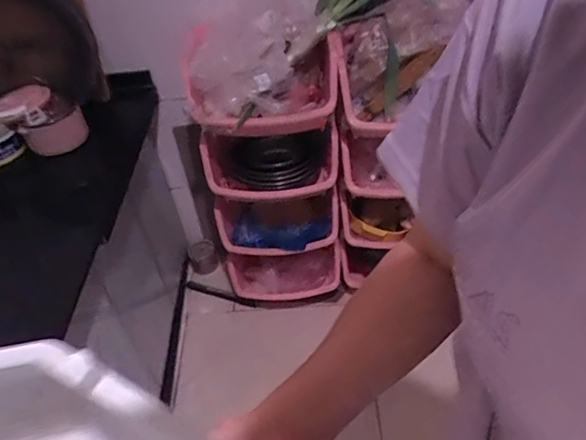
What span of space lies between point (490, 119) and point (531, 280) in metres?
0.092

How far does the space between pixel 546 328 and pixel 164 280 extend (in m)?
1.621

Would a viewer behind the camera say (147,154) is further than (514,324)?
Yes

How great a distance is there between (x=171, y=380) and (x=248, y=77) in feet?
3.094

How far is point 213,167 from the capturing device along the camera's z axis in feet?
4.168

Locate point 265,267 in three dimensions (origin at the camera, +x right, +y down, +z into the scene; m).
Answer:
(-0.092, 0.155, 1.562)

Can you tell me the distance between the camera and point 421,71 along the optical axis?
1138 millimetres

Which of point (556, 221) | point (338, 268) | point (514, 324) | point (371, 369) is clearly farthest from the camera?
point (338, 268)

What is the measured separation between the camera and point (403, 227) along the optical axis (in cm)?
143.4

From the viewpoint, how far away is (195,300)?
162.0 centimetres

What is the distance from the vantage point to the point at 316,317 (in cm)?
176.7

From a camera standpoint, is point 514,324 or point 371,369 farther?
point 371,369

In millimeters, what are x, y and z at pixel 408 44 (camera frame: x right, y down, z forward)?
(273, -417, 1123)

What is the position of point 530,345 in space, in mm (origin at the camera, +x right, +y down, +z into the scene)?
(126, 67, 251)

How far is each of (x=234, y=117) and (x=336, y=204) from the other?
1.354ft

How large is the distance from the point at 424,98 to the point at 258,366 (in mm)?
1453

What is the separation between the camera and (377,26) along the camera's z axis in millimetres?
1096

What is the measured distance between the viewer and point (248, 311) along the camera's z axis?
5.423 ft

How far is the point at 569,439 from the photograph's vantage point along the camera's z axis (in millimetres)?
246

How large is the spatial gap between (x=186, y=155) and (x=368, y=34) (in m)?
0.578

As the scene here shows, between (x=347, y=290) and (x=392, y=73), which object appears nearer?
(x=392, y=73)

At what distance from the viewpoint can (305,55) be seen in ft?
3.739

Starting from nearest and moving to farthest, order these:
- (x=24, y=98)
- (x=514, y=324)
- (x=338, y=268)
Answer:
1. (x=514, y=324)
2. (x=24, y=98)
3. (x=338, y=268)
